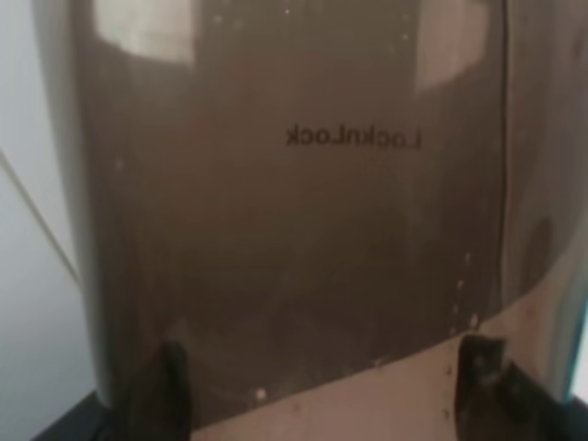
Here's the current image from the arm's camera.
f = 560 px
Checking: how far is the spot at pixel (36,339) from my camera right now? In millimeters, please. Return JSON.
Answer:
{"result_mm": 485}
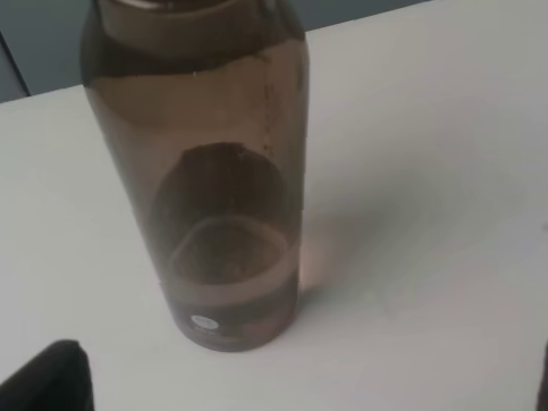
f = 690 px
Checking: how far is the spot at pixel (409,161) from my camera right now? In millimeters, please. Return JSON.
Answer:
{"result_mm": 366}
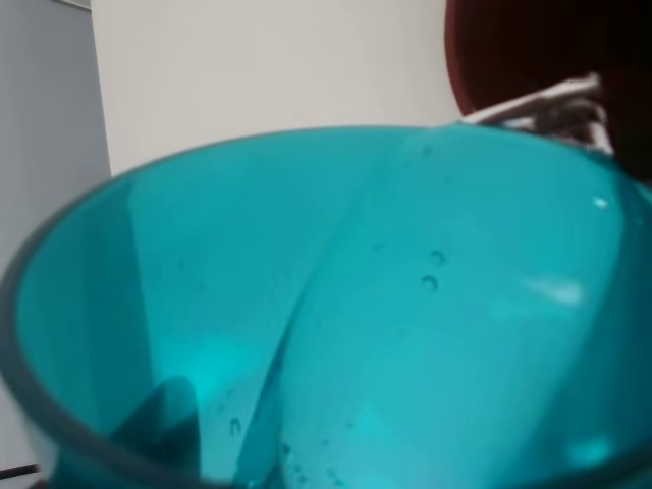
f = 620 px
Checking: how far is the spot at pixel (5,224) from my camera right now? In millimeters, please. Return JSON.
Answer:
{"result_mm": 547}
